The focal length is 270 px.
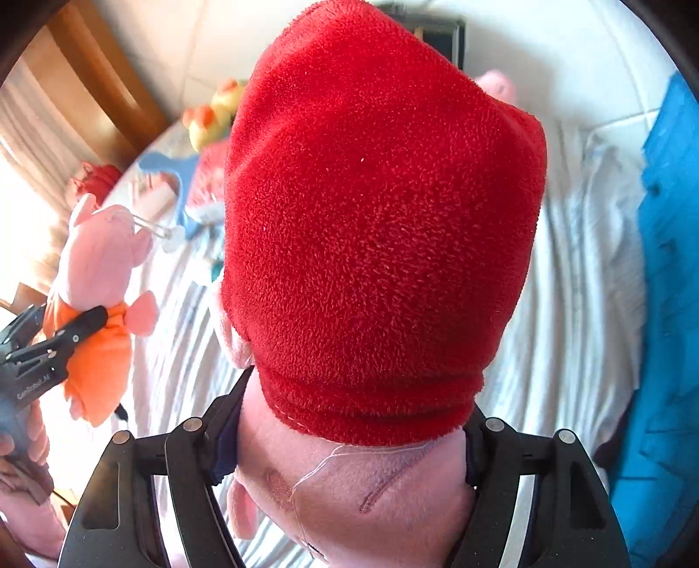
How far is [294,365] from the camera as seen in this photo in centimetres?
6.4

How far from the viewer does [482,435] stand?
0.075m

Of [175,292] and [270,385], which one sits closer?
[270,385]

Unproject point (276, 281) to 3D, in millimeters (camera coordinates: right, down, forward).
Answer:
(-16, -4, 61)

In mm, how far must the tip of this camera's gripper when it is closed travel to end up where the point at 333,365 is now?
72

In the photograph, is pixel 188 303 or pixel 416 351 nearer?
pixel 416 351

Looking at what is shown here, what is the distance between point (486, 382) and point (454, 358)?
8.91 inches

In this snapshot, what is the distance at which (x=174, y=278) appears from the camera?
0.371 meters

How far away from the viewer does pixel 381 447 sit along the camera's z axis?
2.55 inches

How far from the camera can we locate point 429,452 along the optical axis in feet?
0.214

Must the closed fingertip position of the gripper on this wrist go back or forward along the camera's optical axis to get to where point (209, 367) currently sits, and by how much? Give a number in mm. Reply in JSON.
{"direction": "forward", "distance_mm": 174}

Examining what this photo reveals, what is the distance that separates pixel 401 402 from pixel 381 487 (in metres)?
0.027

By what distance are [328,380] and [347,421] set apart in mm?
12

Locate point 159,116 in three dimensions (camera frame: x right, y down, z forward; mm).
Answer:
(-584, -574, 553)

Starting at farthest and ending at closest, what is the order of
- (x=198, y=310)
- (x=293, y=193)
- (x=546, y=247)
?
(x=198, y=310), (x=546, y=247), (x=293, y=193)

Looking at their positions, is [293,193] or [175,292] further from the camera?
[175,292]

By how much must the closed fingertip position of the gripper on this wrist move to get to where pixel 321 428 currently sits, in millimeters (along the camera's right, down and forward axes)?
(-7, -2, -64)

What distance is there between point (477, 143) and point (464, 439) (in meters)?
0.084

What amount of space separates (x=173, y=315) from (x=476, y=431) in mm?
403

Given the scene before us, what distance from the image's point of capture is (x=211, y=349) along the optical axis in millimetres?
313

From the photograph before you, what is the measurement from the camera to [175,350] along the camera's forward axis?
1.055ft

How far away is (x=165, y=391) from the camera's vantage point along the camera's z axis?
11.83 inches

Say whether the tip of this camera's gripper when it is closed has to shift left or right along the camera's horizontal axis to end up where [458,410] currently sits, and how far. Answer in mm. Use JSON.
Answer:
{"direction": "right", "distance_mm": 31}

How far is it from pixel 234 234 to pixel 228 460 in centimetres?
7.1

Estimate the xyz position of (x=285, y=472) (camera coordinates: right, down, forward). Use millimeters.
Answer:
(-18, 53, 68)

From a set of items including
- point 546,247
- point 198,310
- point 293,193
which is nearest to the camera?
point 293,193

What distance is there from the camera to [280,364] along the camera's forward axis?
0.067 meters
